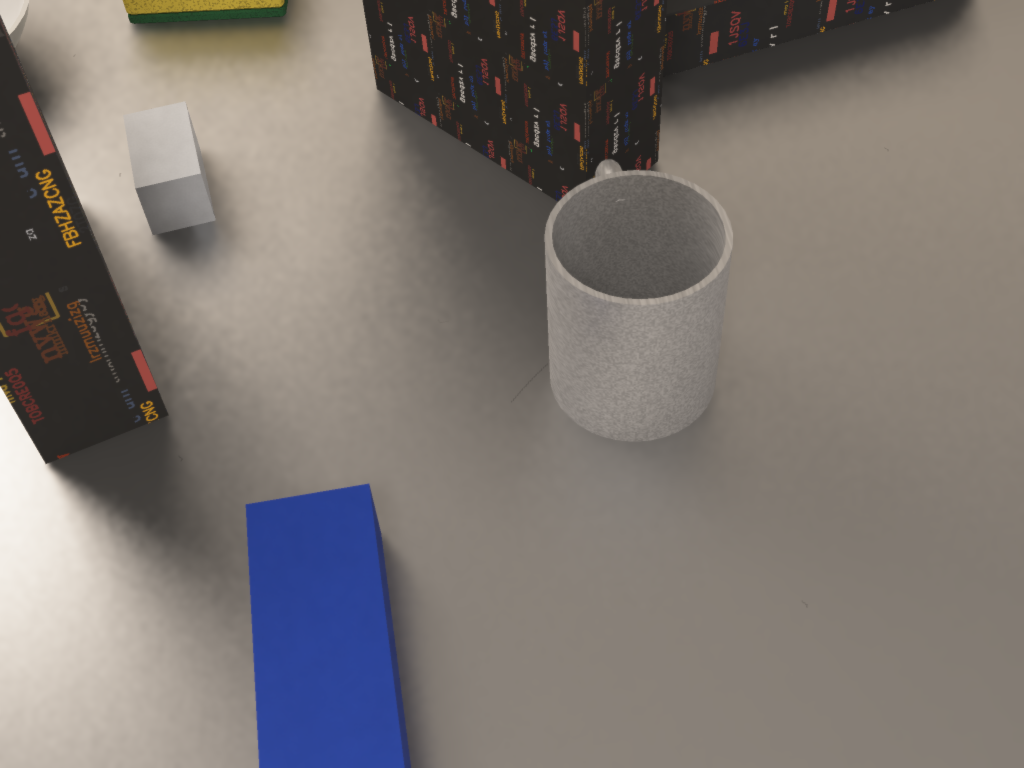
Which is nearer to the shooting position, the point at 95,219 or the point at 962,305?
the point at 962,305

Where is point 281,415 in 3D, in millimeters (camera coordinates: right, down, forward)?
(-106, 15, 595)

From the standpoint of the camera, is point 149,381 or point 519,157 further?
point 519,157

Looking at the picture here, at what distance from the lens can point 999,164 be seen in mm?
675

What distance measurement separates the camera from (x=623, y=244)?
0.58 m

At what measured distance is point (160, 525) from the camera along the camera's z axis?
561 millimetres

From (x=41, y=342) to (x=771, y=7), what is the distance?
434 millimetres

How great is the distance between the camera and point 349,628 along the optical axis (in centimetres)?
48.4

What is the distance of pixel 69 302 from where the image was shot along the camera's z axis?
52.3 cm

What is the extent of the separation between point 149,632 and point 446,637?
0.12m

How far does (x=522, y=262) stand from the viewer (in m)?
0.65

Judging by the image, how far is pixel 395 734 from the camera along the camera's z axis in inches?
17.99

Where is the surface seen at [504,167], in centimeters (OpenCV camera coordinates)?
(-0.4, -11.6, 68.9)

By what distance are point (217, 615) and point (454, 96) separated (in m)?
0.30

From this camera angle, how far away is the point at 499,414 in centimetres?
59.0

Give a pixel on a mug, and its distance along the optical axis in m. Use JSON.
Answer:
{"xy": [636, 342], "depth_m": 0.522}

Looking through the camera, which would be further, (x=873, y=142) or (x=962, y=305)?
(x=873, y=142)

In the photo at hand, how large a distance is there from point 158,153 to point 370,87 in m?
0.14
